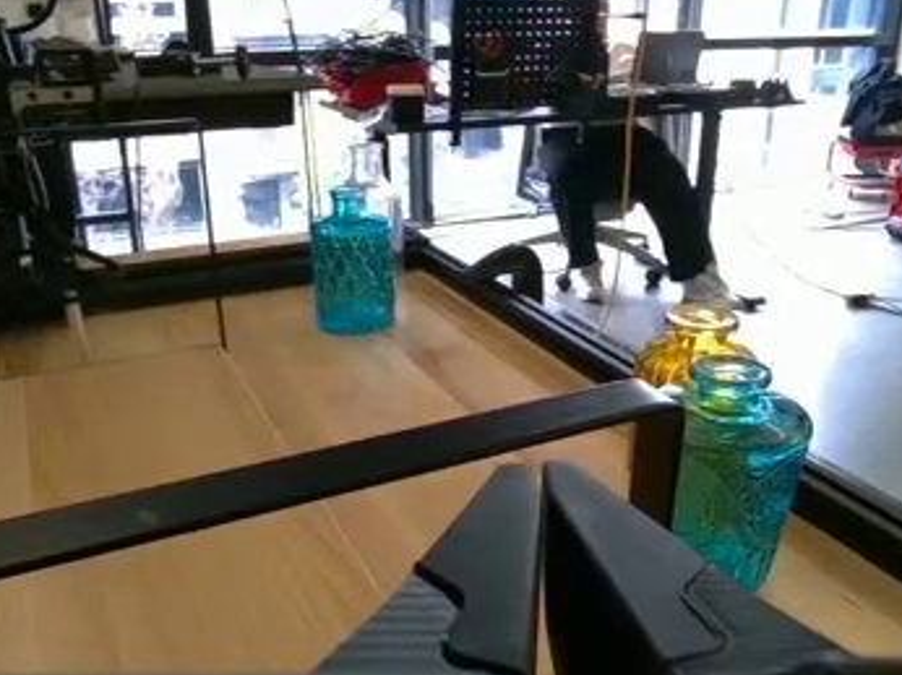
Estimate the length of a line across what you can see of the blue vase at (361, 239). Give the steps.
Actual span ~ 6.3 cm
Edges: (311, 243), (391, 237)
Span in the image = sqrt((391 - 311)**2 + (243 - 237)**2) = 80 px
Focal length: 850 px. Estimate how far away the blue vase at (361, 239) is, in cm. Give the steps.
Distance = focal length * actual span / span in the image = 850 * 6.3 / 80 = 66.9 cm
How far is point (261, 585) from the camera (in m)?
0.309
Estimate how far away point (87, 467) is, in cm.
38.5
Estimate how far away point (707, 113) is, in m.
3.099
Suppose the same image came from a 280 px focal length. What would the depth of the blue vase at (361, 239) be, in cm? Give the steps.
Distance = focal length * actual span / span in the image = 280 * 6.3 / 80 = 22.1 cm
